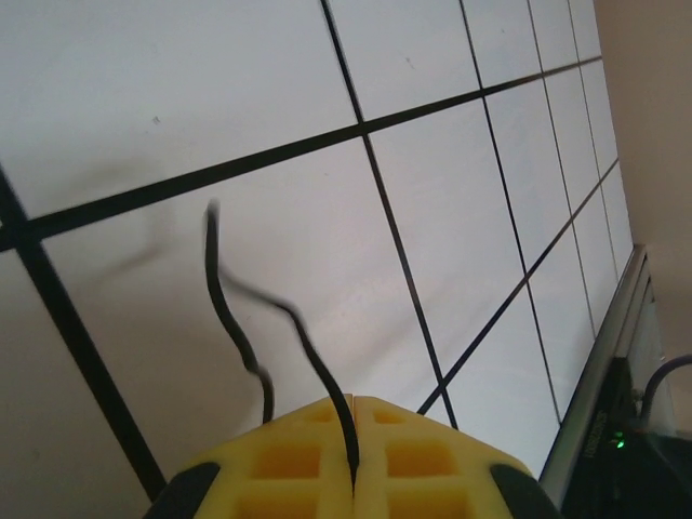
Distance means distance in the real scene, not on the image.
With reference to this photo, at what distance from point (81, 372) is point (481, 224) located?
0.169 m

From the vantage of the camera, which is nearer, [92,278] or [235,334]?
[92,278]

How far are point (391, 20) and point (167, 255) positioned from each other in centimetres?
12.3

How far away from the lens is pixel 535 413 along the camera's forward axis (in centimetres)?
23.1

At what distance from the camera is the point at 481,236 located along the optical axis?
197 millimetres

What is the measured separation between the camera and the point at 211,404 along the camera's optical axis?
3.79 inches

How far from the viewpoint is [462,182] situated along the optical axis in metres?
0.188

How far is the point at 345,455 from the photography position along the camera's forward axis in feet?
0.219

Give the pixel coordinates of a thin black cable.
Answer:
[294,321]

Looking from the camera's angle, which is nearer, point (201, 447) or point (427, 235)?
point (201, 447)

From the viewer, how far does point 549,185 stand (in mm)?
272

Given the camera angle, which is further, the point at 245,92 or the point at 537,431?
the point at 537,431

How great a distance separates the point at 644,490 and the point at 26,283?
33.0 centimetres

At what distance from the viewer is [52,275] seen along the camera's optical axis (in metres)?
0.076

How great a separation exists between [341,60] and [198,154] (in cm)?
6.3

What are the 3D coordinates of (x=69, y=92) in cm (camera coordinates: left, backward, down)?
(5.2, -8.0, -3.2)

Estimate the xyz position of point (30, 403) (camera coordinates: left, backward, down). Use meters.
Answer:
(0.054, -0.072, 0.024)

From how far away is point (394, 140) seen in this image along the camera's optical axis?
15.3 centimetres
